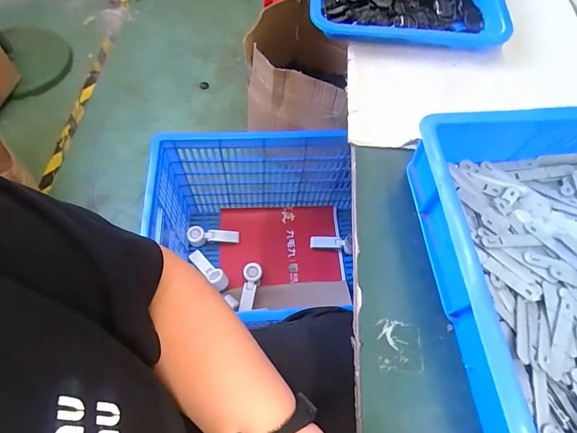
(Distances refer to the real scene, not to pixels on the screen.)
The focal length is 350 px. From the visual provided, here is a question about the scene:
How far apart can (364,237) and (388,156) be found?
12.6 cm

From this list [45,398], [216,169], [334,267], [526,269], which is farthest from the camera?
[334,267]

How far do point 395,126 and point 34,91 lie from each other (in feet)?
4.71

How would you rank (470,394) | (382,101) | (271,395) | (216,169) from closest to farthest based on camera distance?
1. (271,395)
2. (470,394)
3. (382,101)
4. (216,169)

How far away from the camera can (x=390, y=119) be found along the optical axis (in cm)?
56.1

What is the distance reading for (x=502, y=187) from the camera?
0.45 metres

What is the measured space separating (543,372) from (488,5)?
57.8 centimetres

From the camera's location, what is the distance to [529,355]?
1.091 feet

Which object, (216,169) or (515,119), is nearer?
(515,119)

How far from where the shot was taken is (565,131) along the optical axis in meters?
0.43

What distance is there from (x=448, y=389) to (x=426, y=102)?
1.379 ft

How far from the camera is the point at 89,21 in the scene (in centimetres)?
143.7

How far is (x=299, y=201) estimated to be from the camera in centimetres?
122.5

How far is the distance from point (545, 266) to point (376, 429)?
25.8cm

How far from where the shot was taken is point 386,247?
42.7cm

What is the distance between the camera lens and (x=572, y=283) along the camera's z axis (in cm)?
38.9

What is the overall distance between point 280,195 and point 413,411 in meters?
0.90

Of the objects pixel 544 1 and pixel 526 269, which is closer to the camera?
pixel 526 269

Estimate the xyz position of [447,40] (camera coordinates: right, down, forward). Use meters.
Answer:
(0.252, -0.279, 0.565)

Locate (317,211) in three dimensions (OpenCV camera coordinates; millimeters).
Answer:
(104, -18, 1256)

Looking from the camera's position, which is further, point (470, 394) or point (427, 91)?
point (427, 91)

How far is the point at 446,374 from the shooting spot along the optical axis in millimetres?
368

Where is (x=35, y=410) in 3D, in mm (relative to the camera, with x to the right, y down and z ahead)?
(-141, 109, 194)
